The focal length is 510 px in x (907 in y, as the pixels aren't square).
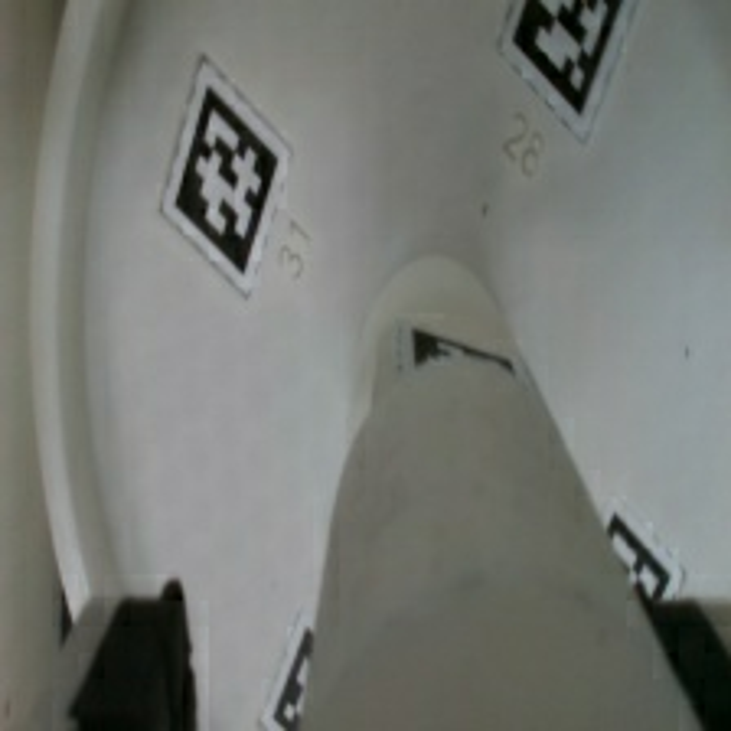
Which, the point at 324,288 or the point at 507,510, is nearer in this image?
the point at 507,510

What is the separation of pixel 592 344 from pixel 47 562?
15.0cm

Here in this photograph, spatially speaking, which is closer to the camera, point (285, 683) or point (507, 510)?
point (507, 510)

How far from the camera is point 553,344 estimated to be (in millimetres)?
135

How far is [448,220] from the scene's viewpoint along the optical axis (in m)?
0.131

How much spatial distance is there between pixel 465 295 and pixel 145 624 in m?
0.083

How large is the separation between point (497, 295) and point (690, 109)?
0.051 metres

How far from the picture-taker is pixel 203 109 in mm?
129

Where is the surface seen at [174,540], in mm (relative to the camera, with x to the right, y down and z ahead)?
(-55, 29, 146)

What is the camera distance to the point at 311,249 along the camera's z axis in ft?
0.438

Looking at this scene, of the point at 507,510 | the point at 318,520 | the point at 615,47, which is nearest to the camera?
the point at 507,510

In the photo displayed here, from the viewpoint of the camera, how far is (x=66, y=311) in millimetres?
129

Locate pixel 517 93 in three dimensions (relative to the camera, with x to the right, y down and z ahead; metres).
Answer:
(0.036, -0.037, 0.126)

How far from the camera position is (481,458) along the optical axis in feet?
0.186

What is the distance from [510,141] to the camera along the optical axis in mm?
128

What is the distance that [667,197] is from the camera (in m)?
0.128

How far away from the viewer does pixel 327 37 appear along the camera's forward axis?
0.412 ft

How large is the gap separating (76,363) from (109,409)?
0.036 feet

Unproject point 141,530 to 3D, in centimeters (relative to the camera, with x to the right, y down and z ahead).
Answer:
(-6.4, 2.7, 14.6)

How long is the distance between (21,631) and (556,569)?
14.5cm

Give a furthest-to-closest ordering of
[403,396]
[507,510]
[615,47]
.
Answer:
[615,47] → [403,396] → [507,510]

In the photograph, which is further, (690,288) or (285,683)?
(285,683)

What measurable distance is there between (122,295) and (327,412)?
0.057 meters
